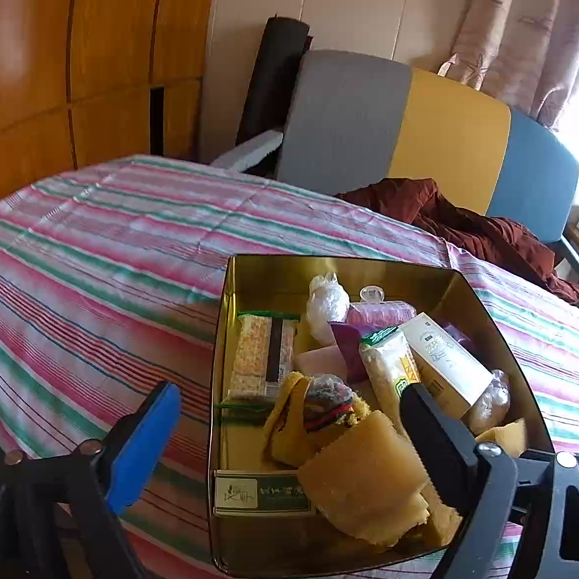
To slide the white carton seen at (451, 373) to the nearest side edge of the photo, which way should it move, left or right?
Right
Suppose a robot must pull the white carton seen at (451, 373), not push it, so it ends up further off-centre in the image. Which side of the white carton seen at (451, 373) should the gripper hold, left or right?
Right
